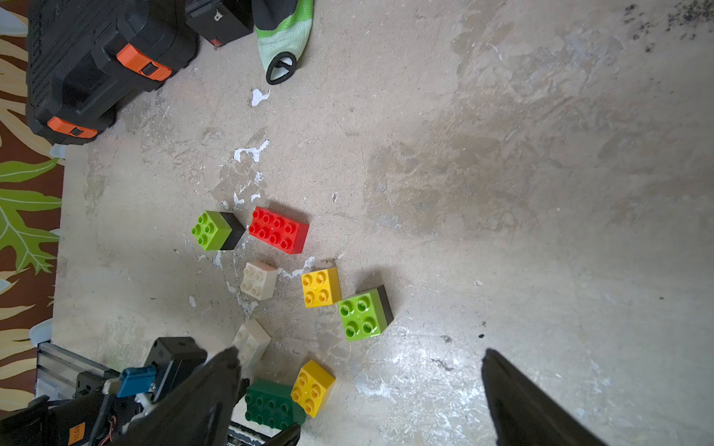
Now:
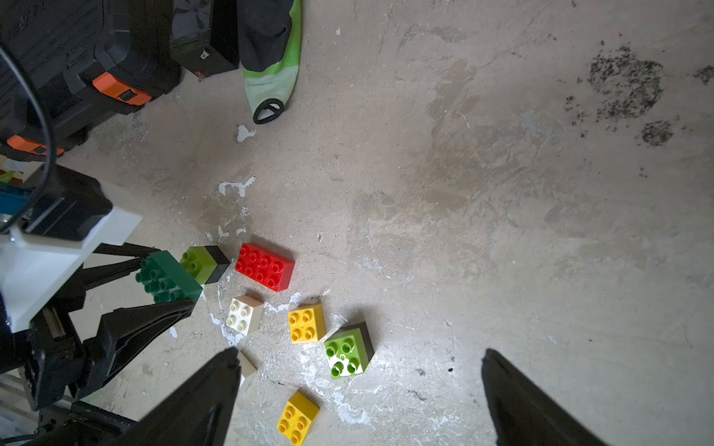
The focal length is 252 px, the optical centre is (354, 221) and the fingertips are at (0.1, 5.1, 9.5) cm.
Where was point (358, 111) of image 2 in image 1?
[374, 58]
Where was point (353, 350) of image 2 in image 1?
[370, 309]
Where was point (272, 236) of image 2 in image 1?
[286, 199]
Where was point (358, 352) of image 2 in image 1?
[375, 313]
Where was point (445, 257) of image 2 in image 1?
[474, 209]
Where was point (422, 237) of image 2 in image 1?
[447, 189]
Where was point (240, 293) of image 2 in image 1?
[254, 259]
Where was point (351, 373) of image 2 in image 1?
[368, 333]
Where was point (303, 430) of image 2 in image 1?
[317, 398]
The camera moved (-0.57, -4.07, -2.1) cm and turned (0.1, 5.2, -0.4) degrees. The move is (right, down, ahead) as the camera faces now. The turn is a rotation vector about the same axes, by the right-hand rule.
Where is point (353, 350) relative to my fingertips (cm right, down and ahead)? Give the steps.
Match in image 1: (370, 309)
Lens distortion: small, but non-square pixels can throw off triangulation
Depth: about 22.4 cm
Right of the camera: about -0.1 cm
Down from the camera: about 10.7 cm
From the fingertips = (right, down, depth) - fingertips = (-0.1, 10.7, 22.4) - (0.1, 5.1, 9.5) = (-0.2, 5.6, 12.9) cm
Between the fingers? no
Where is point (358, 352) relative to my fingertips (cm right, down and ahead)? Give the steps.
Match in image 1: (375, 313)
Lens distortion: small
Without the rotation = (375, 313) rotated by (-0.1, -5.2, 0.4) degrees = (351, 313)
Disparity in y = 313 - 352 = -39 px
Pixels from centre = 313 - 221 = 92 px
Depth = (focal length * move down - pixels from centre * move ahead) / disparity = (252 * (-4.07) - 92 * (-2.1)) / (-39) = (-1025.64 - (-193.2)) / (-39) = -832.44 / (-39) = 21.3 cm
Right of the camera: about 0.3 cm
Down from the camera: about 10.4 cm
From the fingertips = (right, down, depth) - fingertips = (0.3, 10.4, 21.3) - (0.1, 5.1, 9.5) = (0.2, 5.3, 11.8) cm
Between the fingers? no
